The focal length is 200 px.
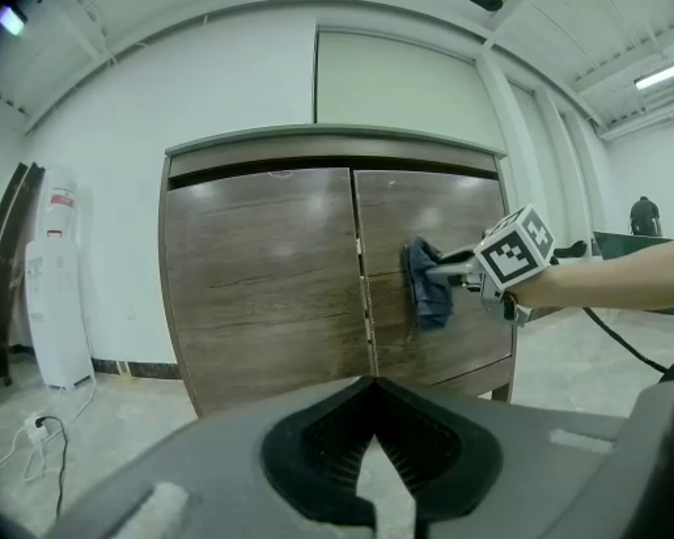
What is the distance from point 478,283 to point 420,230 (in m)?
0.15

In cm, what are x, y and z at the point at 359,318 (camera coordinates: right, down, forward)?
(3.8, 8.6, 33.7)

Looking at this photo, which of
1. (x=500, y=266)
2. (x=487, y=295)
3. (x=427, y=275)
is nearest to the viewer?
(x=500, y=266)

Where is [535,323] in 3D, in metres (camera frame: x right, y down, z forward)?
(1.284, 0.343, 0.867)

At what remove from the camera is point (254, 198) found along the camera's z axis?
331 mm

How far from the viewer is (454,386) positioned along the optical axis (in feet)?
1.10

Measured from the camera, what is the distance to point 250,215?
330 millimetres

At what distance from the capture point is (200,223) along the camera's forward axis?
12.65 inches

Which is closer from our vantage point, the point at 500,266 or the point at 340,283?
the point at 500,266

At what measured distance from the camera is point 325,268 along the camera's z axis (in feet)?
1.10

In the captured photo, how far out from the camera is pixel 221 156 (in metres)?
0.33

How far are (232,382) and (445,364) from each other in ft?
1.37

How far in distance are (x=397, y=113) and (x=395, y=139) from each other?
41.81 inches

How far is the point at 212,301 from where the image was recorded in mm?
320

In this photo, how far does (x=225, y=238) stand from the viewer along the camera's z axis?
32.5 cm

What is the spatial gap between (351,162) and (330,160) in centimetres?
3.9
